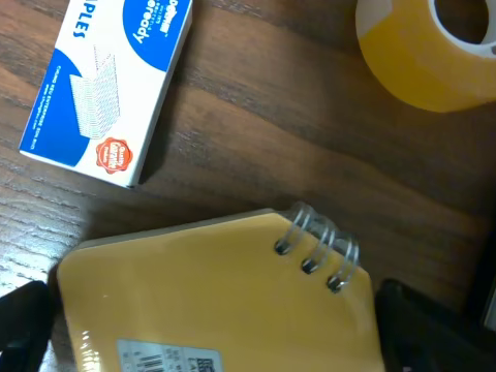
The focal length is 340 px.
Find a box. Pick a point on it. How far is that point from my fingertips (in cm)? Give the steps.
Where the fingertips would meet: pixel (207, 307), depth ≈ 9.5 cm
Box: pixel (121, 36), depth ≈ 8.4 cm
Forward = object depth − fingertip depth = 8.4 − 9.5 = -1.1 cm
Right of the fingertips ≈ -2.2 cm
Down from the fingertips ≈ -7.2 cm
Distance = √(forward² + right² + down²) = √((-1.1)² + (-2.2)² + (-7.2)²) = 7.6 cm
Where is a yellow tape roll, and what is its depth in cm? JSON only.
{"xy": [446, 73], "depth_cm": 8.7}
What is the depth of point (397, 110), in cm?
10.3
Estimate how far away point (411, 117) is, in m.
0.104
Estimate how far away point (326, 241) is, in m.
0.088
